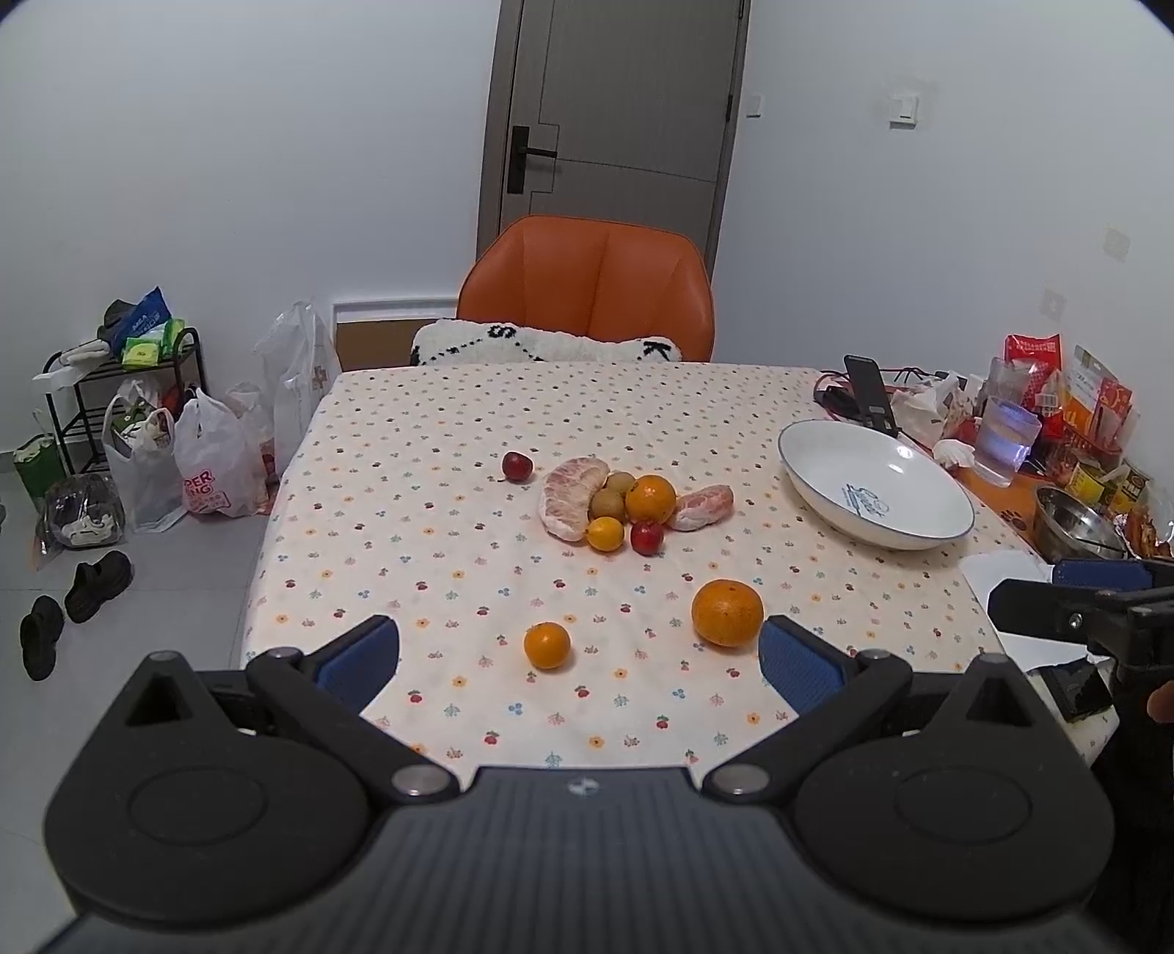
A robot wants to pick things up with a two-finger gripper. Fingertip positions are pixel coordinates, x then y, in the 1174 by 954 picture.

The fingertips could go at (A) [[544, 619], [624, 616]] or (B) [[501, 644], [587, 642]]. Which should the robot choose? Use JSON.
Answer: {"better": "B", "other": "misses"}

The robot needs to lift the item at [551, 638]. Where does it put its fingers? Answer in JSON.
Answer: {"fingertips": [[502, 660], [588, 647]]}

